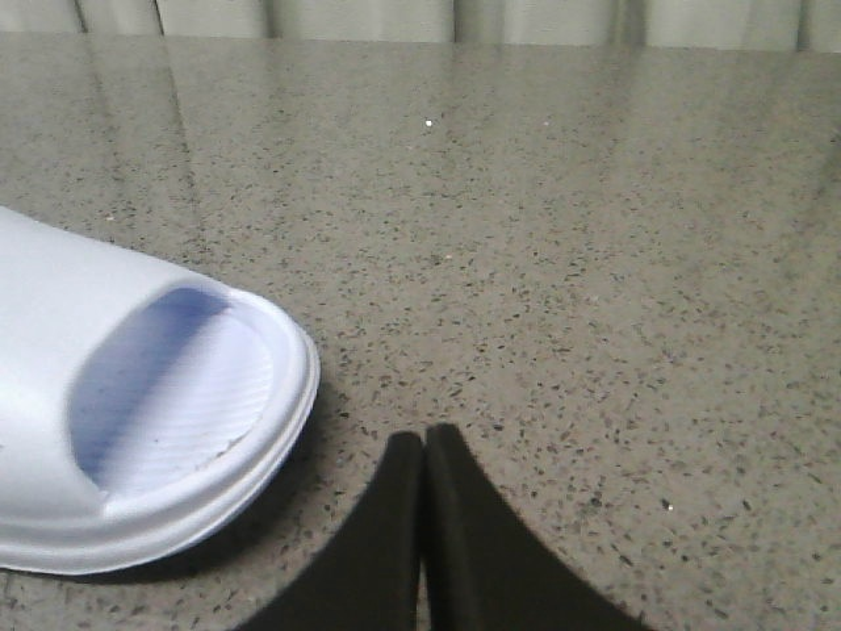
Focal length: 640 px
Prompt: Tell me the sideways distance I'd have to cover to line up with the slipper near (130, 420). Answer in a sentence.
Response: Lining my fingers up with the slipper near (130, 420) takes a sideways move of 7.3cm to the left.

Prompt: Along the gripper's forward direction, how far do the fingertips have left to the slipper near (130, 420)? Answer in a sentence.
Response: Looking down the gripper's axis, the fingertips are behind the slipper near (130, 420) by 4.3cm.

